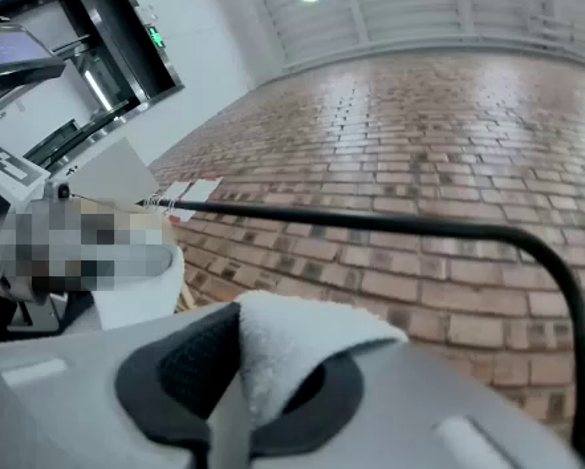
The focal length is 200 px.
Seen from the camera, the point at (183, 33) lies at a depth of 60.3 inches.
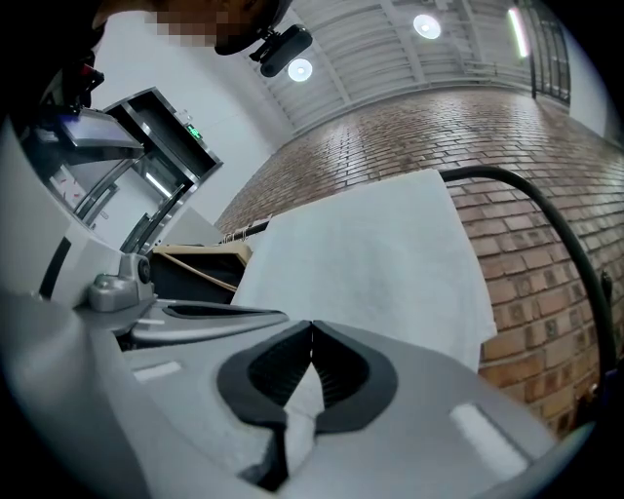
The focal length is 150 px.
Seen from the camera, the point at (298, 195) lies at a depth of 36.2 inches.
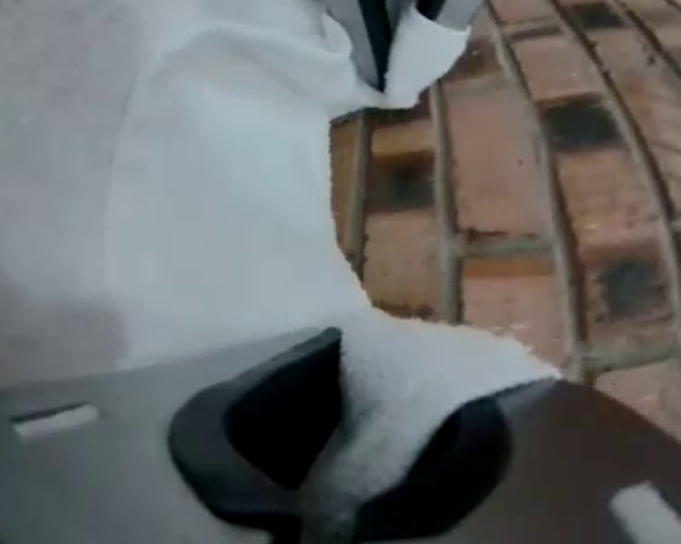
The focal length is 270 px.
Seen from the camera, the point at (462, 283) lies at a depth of 5.5 inches.
